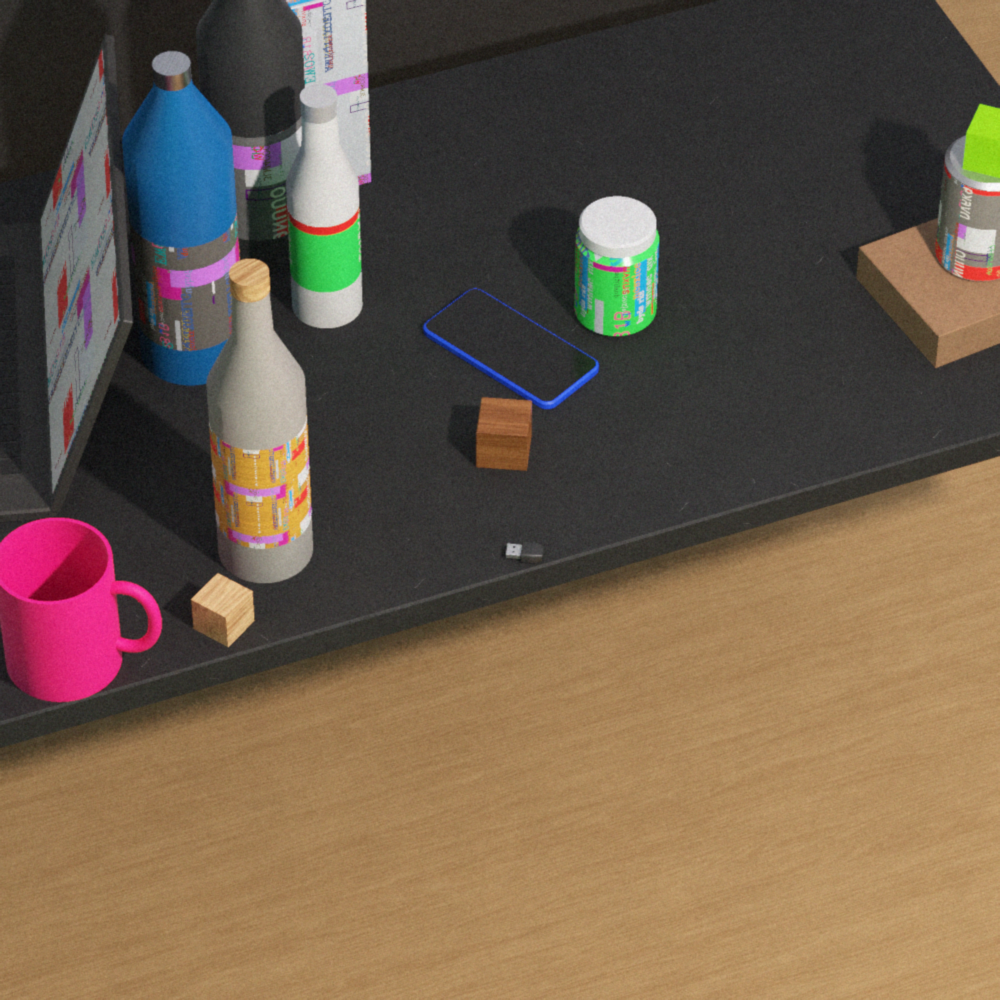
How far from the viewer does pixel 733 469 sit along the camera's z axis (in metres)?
3.252

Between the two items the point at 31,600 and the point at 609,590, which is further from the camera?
the point at 609,590

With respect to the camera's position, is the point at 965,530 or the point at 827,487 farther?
the point at 965,530

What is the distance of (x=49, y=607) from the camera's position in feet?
9.836

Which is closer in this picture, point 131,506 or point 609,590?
point 131,506

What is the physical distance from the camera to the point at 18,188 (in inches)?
137.52

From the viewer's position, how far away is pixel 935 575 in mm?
4339

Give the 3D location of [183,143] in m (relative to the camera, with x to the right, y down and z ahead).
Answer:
(-0.251, -0.283, 3.146)

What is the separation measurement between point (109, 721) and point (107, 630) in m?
1.154

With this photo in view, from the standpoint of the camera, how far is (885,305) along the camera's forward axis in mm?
3378

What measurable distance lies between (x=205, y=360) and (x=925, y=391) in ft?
1.972

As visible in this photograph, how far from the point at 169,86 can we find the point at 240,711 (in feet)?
3.965

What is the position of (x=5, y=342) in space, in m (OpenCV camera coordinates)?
(-0.416, -0.132, 3.337)

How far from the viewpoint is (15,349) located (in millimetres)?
3332

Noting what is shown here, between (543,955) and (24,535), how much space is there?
43.09 inches

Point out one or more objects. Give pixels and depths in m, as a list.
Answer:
- block (504,434): 3.222 m
- jar (616,266): 3.297 m

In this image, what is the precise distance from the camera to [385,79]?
381.3 centimetres

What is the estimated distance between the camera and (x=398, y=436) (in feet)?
10.755
